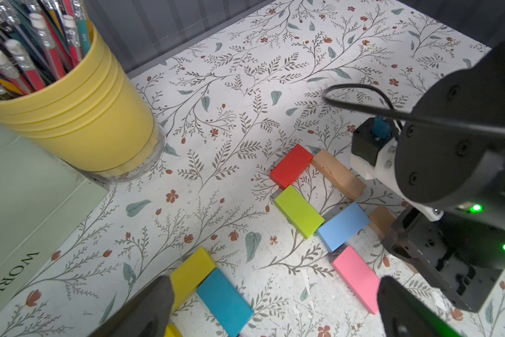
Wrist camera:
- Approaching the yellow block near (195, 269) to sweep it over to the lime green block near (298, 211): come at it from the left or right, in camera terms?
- left
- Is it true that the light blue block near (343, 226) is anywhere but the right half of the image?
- no
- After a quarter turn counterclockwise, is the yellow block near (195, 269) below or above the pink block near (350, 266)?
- below
